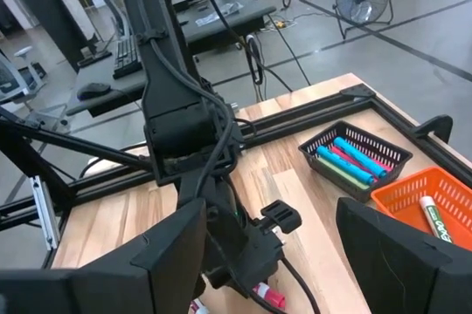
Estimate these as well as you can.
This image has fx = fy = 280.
1. If this photo were mirrored left to right, would the green marker at pixel (436, 222) end up on the right half?
no
2. If the gripper moves right in the camera's view, relative to the green marker at pixel (436, 222) is it heading toward it or away from it?
toward it
